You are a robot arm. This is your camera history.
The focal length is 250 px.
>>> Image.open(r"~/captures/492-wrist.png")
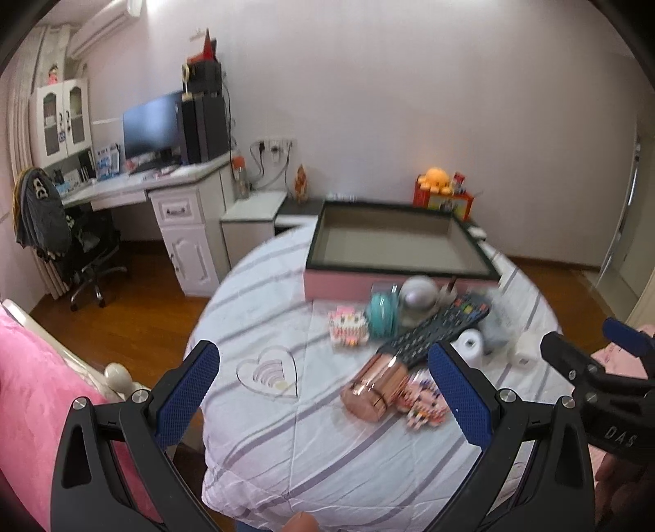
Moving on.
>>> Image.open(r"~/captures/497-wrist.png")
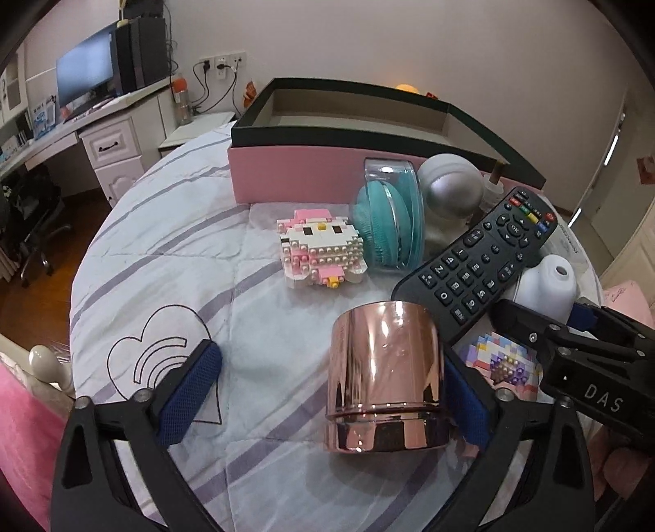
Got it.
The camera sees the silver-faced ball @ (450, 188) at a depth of 0.129 m.
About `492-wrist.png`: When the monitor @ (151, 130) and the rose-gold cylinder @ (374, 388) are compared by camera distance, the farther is the monitor.
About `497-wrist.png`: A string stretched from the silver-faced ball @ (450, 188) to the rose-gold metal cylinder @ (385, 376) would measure 0.114 m.
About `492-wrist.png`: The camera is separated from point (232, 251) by 1.379 m.
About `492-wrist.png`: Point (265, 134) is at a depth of 1.333 m.
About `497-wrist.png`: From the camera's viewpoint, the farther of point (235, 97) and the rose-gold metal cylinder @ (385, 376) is point (235, 97).
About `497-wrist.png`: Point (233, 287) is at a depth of 0.129 m.
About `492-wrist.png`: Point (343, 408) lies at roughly 0.215 m from the camera.
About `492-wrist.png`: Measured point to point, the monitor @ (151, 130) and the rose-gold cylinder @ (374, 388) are 1.787 m apart.
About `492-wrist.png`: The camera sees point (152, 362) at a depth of 0.995 m.
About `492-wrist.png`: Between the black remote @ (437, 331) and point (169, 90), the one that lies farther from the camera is point (169, 90).
